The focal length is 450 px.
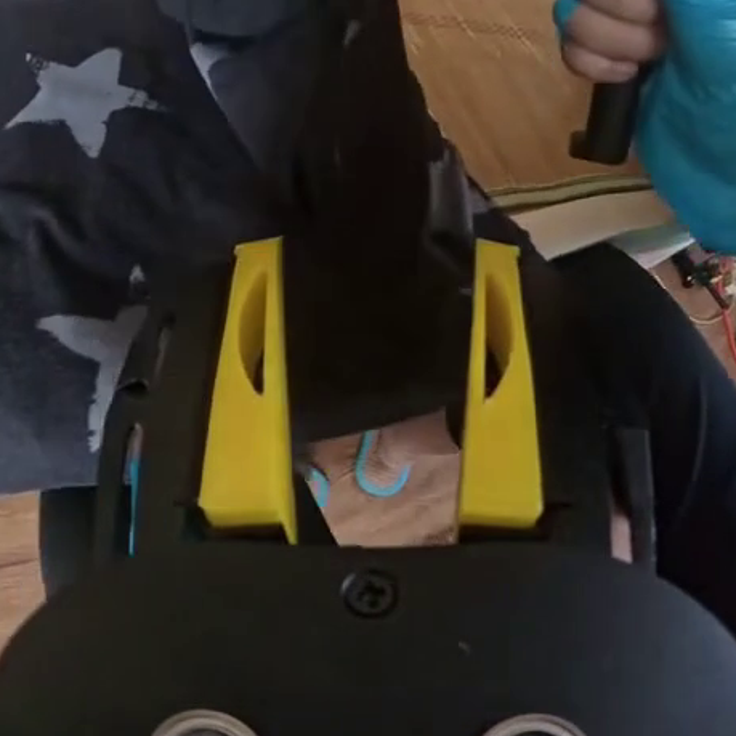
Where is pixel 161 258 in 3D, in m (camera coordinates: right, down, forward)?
(-0.093, -0.044, 0.187)

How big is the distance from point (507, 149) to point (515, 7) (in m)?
0.237

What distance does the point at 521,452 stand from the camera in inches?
2.92

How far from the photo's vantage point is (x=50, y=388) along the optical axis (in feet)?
0.548

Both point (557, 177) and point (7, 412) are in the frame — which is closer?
point (7, 412)

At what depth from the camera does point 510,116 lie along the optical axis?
300 mm

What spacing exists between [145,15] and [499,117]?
0.263m

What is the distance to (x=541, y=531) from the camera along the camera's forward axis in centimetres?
6.7

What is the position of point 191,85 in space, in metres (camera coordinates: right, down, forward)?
(-0.101, -0.148, 0.204)

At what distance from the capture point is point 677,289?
1118 millimetres

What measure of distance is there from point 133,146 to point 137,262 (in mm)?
62

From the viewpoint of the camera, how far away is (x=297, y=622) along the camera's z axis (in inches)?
2.12

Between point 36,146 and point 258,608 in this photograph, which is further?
point 36,146

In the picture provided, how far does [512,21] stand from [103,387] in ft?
1.532

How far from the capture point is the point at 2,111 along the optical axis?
16.7 cm

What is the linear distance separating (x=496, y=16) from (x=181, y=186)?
365mm

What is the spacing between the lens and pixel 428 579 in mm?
57

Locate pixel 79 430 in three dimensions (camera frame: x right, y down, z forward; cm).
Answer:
(-11.8, 3.2, 16.9)

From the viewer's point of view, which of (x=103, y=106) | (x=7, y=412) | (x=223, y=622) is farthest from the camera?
(x=103, y=106)

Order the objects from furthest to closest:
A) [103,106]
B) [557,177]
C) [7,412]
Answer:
[557,177], [103,106], [7,412]

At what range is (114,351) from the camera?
175mm

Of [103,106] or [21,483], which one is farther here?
[103,106]

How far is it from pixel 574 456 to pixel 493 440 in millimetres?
14
